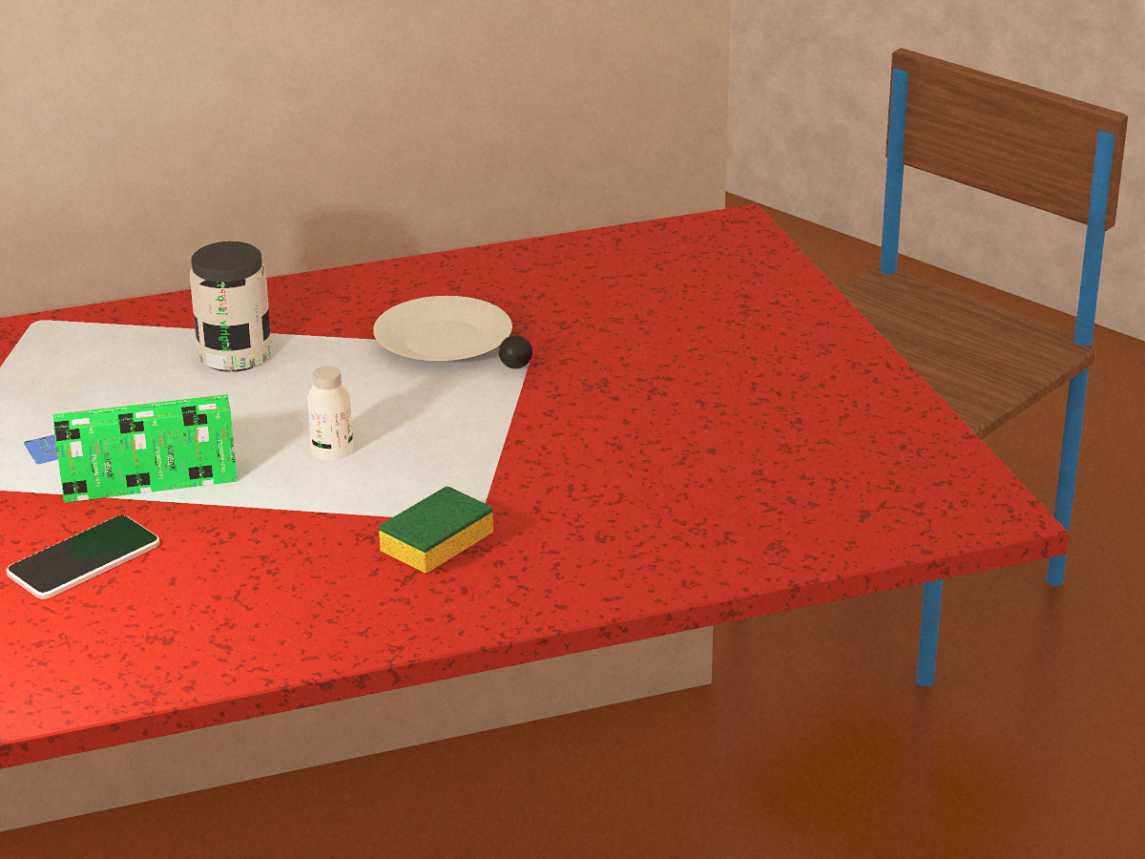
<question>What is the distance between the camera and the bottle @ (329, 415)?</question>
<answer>approx. 2.56 m</answer>
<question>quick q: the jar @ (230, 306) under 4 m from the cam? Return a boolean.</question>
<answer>true</answer>
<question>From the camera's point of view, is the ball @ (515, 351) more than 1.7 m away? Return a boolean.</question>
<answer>true</answer>
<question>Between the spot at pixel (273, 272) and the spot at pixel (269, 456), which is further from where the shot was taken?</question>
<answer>the spot at pixel (273, 272)</answer>
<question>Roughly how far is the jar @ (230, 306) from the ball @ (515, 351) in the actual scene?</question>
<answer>approx. 0.33 m</answer>
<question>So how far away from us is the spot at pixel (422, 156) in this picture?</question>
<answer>approx. 3.12 m</answer>
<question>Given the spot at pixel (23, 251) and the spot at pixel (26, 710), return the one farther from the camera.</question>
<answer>the spot at pixel (23, 251)</answer>
